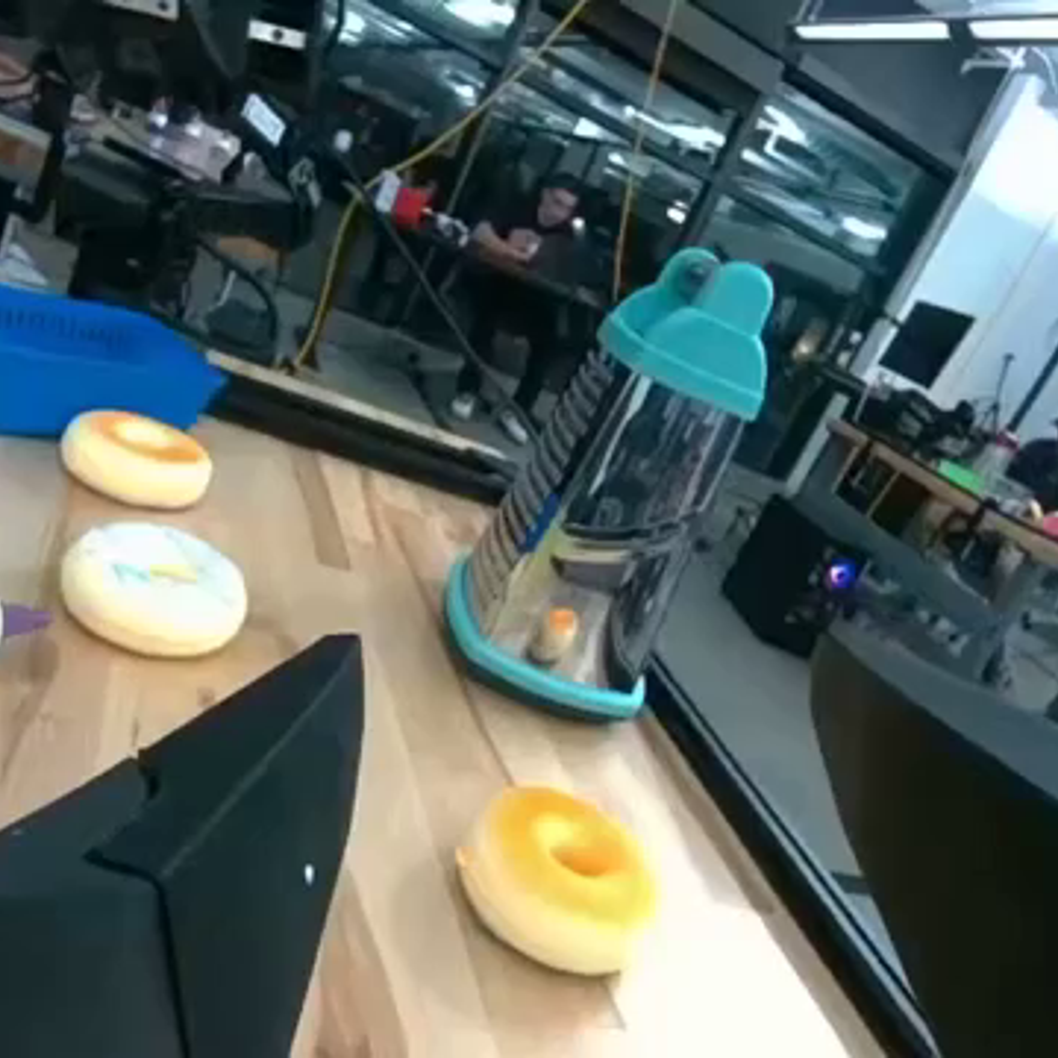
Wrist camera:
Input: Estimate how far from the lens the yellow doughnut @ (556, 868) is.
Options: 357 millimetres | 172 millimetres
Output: 357 millimetres
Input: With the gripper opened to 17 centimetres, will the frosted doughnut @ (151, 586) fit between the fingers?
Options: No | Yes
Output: Yes
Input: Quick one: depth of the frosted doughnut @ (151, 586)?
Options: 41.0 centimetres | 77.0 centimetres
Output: 41.0 centimetres
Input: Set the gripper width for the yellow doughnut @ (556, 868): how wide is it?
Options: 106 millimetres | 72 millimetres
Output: 72 millimetres
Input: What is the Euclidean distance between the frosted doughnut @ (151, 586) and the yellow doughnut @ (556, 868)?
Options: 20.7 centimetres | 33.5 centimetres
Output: 20.7 centimetres
